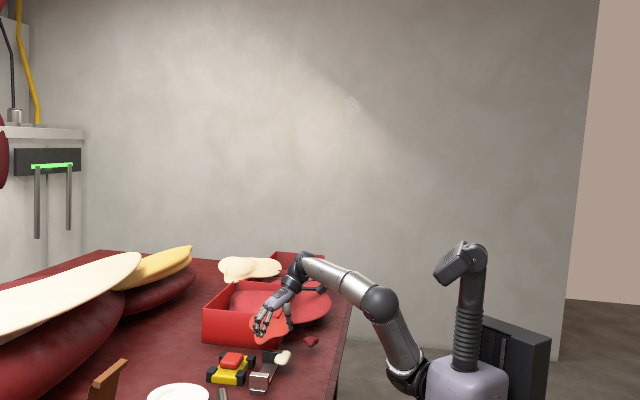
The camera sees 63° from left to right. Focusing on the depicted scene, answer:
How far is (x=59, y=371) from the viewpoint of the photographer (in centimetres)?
147.5

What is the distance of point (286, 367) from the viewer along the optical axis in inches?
73.12

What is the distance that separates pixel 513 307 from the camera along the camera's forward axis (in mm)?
4283

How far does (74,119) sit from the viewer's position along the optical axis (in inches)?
180.46

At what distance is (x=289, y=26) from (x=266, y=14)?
0.704 feet

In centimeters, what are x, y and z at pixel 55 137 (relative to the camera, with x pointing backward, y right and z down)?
(-417.3, -209.8, -49.6)

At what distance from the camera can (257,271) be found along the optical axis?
2.596 m

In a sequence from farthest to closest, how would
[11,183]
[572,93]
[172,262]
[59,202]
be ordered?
1. [59,202]
2. [572,93]
3. [11,183]
4. [172,262]

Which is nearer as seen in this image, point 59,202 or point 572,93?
point 572,93

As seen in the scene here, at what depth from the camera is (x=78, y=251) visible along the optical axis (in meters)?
4.666

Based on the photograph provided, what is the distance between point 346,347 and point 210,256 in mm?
1392

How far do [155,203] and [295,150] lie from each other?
4.324 feet

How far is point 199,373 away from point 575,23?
12.391 ft

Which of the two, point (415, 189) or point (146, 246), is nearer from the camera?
point (415, 189)

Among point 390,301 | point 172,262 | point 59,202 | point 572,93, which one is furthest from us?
point 59,202

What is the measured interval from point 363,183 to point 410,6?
1445 millimetres

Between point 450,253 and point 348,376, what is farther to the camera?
point 348,376

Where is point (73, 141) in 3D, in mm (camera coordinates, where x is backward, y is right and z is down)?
(-4468, -2094, -497)

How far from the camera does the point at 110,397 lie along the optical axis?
139.1 cm

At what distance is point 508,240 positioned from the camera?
4.233m

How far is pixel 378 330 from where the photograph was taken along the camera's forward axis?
1282 millimetres

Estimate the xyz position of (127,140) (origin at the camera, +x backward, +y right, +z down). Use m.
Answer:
(-4.544, -1.663, -0.514)

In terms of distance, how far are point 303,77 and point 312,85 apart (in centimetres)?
9.9
